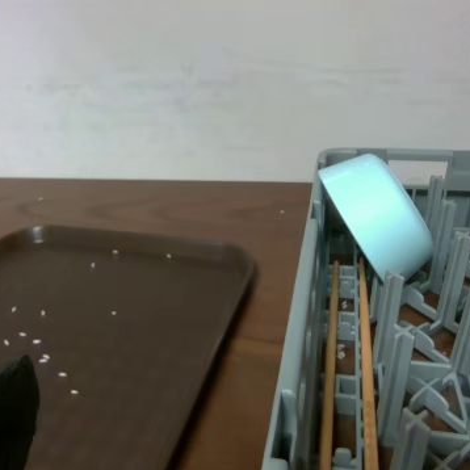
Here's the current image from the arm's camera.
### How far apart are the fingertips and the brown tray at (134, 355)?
~10.5 inches

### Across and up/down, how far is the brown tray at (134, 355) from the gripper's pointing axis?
left 3.9 inches, down 6.1 inches

